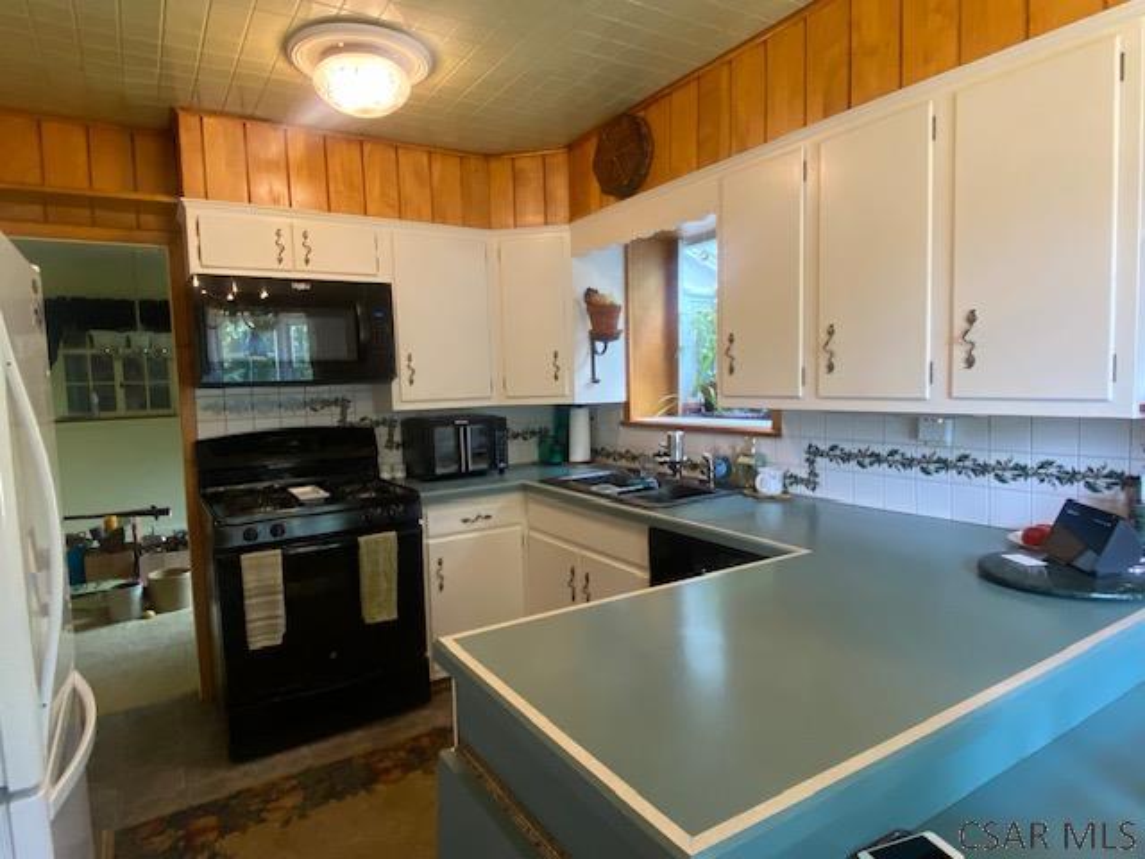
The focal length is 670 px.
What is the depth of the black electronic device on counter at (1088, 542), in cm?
140.9
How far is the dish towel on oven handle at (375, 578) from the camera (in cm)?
264.5
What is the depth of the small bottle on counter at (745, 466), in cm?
264.6
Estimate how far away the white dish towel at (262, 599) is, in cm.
243.0
